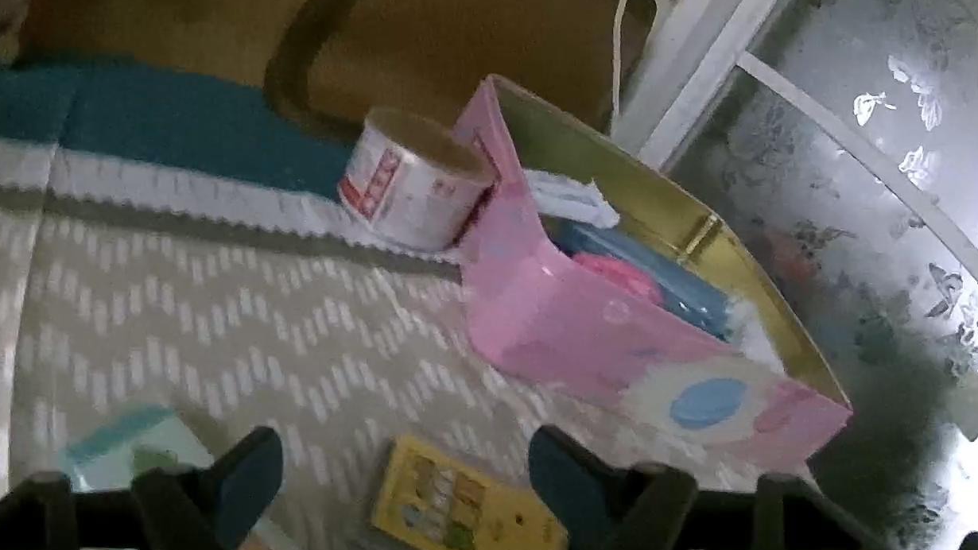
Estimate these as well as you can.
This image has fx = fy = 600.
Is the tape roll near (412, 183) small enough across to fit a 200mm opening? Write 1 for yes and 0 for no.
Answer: 1
